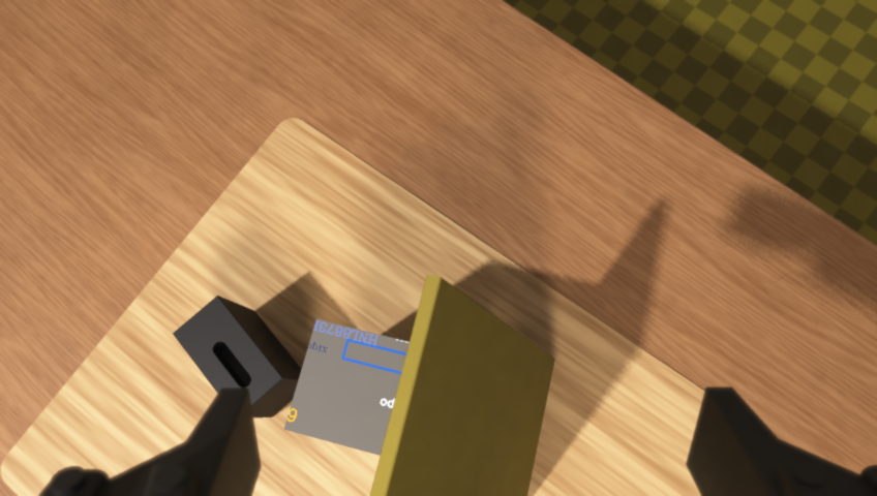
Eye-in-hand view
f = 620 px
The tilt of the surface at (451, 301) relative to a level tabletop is 72°.
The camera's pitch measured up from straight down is 15°.
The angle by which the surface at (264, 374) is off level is 0°.
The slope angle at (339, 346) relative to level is 0°.
